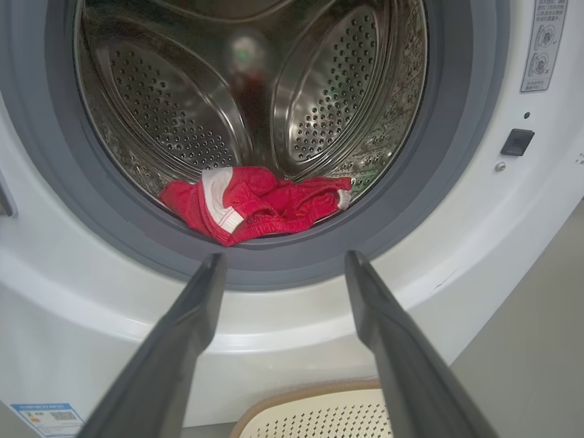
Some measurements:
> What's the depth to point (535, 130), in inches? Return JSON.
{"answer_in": 9.3}
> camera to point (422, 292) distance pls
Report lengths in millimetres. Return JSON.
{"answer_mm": 325}
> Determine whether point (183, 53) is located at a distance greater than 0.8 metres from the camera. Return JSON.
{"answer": false}
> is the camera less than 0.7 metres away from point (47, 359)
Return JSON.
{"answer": true}
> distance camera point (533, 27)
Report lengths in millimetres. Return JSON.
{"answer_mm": 187}
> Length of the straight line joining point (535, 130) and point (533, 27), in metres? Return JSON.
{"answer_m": 0.083}
